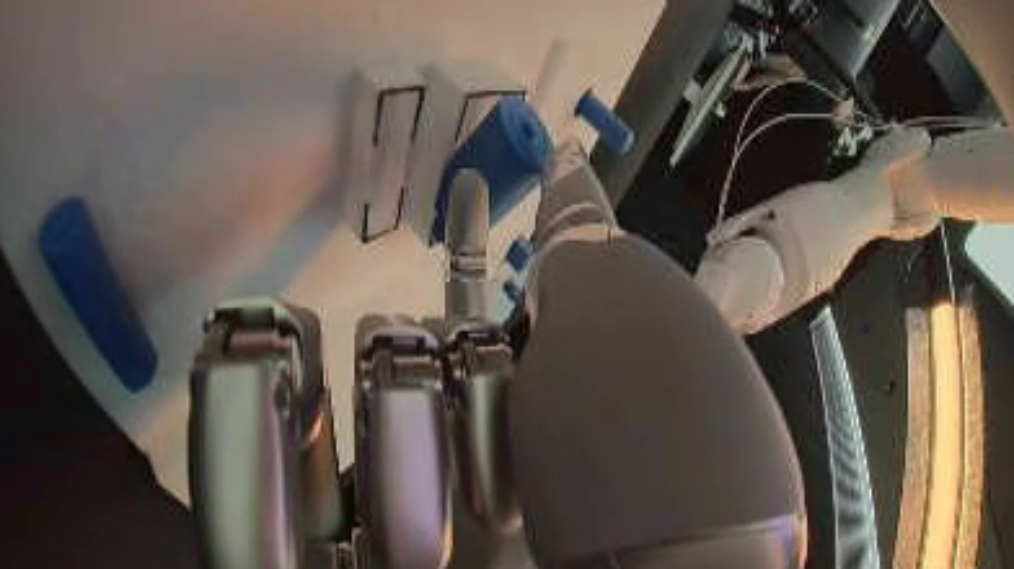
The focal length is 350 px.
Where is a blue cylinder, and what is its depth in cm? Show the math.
Pixel: (510, 151)
Edges: (456, 150), (515, 201)
Apparent size = √((515 − 456)² + (201 − 150)²) = 78 px
True size ≈ 2.8 cm
Distance = focal length × true size / apparent size = 350 × 2.8 / 78 = 12.6 cm
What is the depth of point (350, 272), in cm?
15.2
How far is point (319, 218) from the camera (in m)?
0.118
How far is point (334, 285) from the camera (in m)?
0.147
